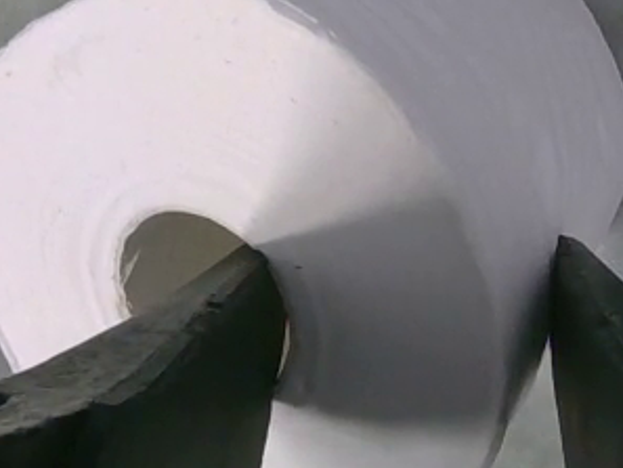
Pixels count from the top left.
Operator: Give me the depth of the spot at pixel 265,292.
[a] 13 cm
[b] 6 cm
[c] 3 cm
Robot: [a]
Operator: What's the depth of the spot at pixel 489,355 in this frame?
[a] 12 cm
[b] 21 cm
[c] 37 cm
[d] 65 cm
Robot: [a]
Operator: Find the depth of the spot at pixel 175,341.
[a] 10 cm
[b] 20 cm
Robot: [a]
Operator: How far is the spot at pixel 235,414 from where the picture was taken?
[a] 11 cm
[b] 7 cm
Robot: [a]
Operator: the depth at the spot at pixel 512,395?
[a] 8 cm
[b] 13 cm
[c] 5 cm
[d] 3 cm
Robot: [b]
